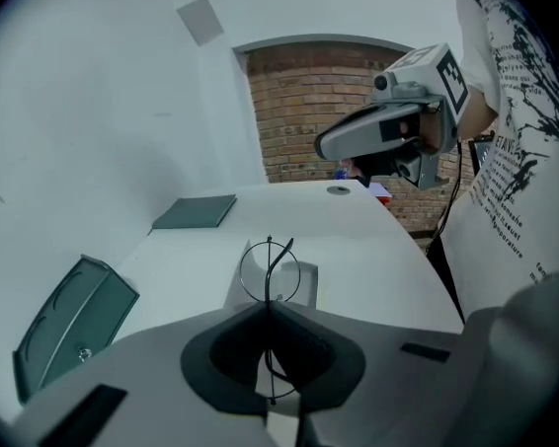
camera to the point at x=225, y=264 distance pls
Give it in centimeters. Tell me briefly. Answer: About 23.1 cm from the camera.
Depth-wise, the point at x=273, y=249 or the point at x=220, y=103: which comes first? Tell me briefly. Answer: The point at x=273, y=249 is the nearer one.
delta depth the point at x=174, y=196 vs the point at x=371, y=276? Give it in centimeters. Tell me briefly. Answer: Approximately 24.5 cm.
What's the distance to the point at x=140, y=186 from the camera position? Give it in centimeters. Tell me briefly. Answer: The camera is 30.4 cm from the point at x=140, y=186.
Taking 60 cm as the threshold, is the point at x=288, y=206 beyond it from the camera? Reply YES or NO. Answer: NO
Kindly provide the distance between the point at x=220, y=103 and the point at x=371, y=276. Give it in centimeters. Tell me briefly. Answer: Straight line: 93.1 cm.
